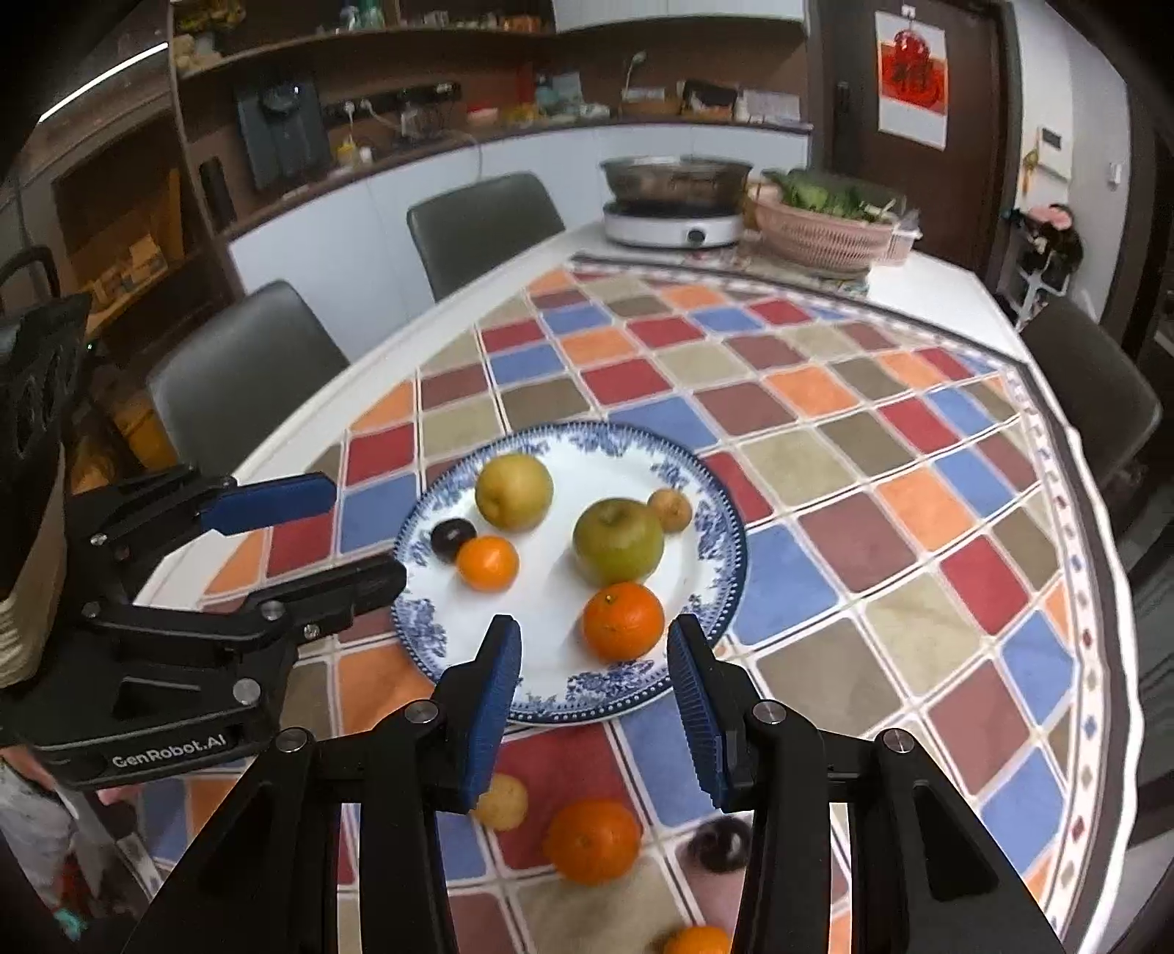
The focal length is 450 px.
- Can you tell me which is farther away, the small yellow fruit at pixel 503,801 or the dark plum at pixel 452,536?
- Checking the small yellow fruit at pixel 503,801 against the dark plum at pixel 452,536, the farther from the camera turns out to be the dark plum.
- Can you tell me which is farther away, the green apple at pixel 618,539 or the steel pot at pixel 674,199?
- Checking the green apple at pixel 618,539 against the steel pot at pixel 674,199, the farther from the camera turns out to be the steel pot.
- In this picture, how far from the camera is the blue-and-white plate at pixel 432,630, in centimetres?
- Relative to the camera, the blue-and-white plate at pixel 432,630 sits at a depth of 23.7cm.
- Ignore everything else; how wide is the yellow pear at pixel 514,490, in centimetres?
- The estimated width of the yellow pear at pixel 514,490 is 4.8cm.
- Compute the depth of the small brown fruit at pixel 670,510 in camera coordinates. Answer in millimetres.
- From the viewpoint of this photo, the small brown fruit at pixel 670,510 is 261mm away.
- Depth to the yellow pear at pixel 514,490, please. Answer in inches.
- From the lens, the yellow pear at pixel 514,490 is about 10.3in away.
